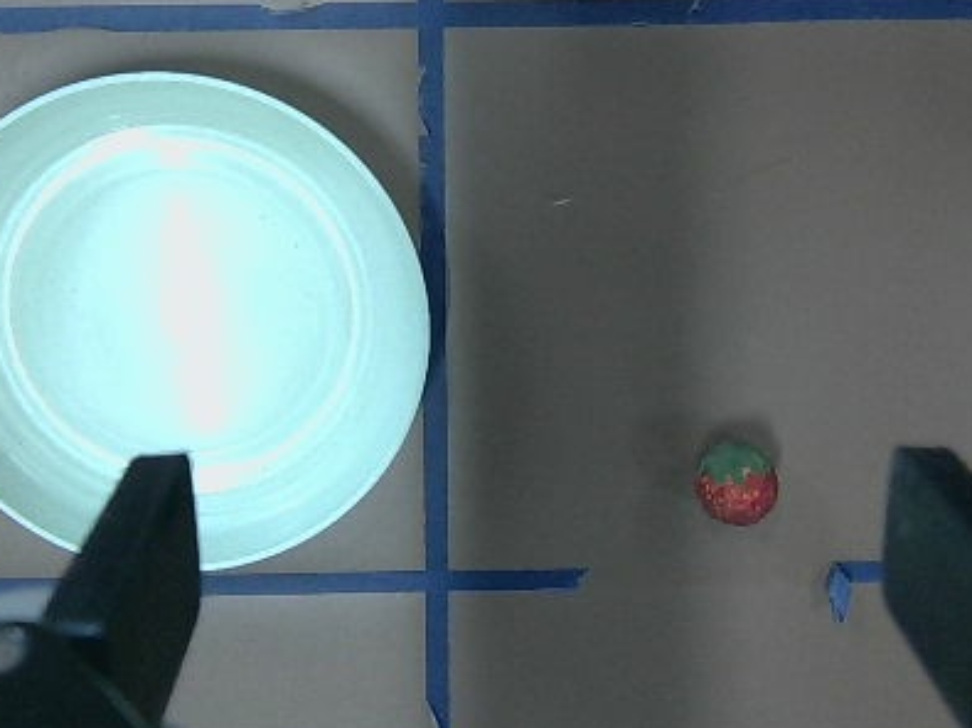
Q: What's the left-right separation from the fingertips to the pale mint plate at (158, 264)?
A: left: 13.3 centimetres
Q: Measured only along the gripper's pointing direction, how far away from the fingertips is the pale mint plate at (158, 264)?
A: 28.3 centimetres
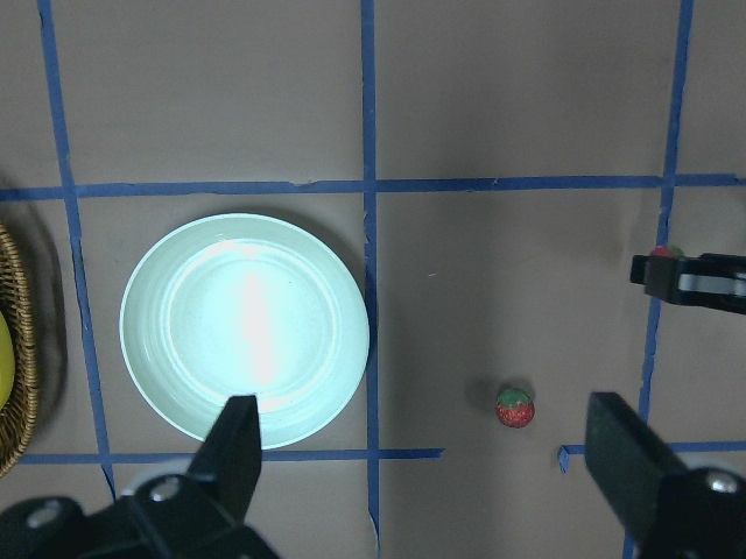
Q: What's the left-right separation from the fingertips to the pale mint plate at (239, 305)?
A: left: 13.5 centimetres
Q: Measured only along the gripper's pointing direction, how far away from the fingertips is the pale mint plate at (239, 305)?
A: 28.2 centimetres
